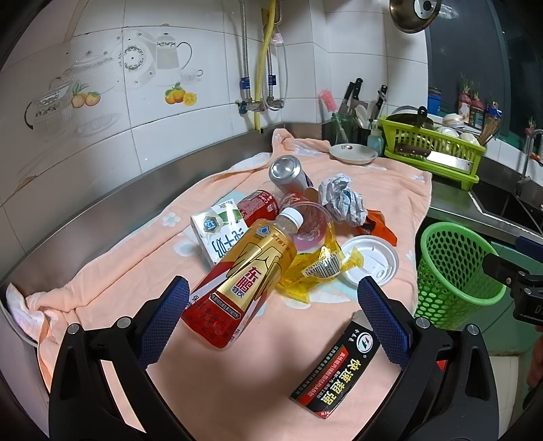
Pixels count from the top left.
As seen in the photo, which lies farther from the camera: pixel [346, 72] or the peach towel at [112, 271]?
pixel [346, 72]
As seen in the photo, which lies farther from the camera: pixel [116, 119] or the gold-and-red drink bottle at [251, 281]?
pixel [116, 119]
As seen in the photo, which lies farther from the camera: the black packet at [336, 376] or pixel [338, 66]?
pixel [338, 66]
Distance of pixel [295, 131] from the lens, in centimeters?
83.5 centimeters
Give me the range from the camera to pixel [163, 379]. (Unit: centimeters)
15.9 centimeters
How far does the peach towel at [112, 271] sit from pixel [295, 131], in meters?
0.817 meters
